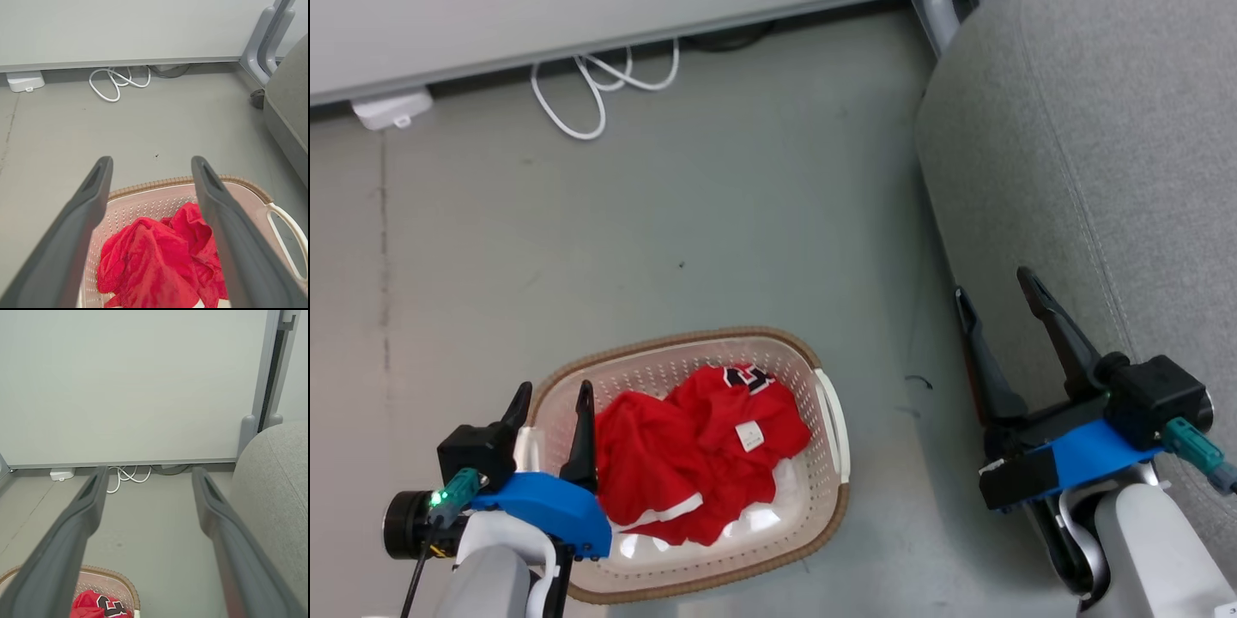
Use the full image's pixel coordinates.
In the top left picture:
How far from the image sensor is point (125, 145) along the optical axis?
53.3cm

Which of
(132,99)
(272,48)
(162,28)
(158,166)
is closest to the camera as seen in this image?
(158,166)

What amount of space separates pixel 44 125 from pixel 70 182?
187mm

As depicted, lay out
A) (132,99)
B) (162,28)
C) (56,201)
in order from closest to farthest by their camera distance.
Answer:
(56,201) → (162,28) → (132,99)

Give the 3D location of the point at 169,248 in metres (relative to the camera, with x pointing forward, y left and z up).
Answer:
(0.306, -0.022, -0.137)

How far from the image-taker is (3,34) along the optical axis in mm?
477

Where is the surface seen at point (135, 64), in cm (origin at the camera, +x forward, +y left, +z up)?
(63.0, 5.8, 27.4)

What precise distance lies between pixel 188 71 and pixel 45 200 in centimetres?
61.0

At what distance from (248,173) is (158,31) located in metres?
0.450

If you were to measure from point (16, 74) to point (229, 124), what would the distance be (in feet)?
2.057

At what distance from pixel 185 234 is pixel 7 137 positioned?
47.3 centimetres

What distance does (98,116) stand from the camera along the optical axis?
57.8 cm

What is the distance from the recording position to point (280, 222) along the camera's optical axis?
465 mm

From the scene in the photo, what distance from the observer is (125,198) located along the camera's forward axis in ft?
0.999

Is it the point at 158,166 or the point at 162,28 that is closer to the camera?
the point at 158,166

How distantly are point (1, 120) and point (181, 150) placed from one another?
0.468 meters

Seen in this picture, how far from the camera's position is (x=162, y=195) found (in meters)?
0.326

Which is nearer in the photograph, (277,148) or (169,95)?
(277,148)

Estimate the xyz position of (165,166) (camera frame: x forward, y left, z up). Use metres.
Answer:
(0.510, -0.028, -0.032)

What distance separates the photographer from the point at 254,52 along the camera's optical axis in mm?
690

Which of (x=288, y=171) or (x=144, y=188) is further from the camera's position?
(x=288, y=171)

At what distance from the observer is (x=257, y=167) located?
53.6cm

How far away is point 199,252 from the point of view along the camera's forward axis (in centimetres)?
28.3
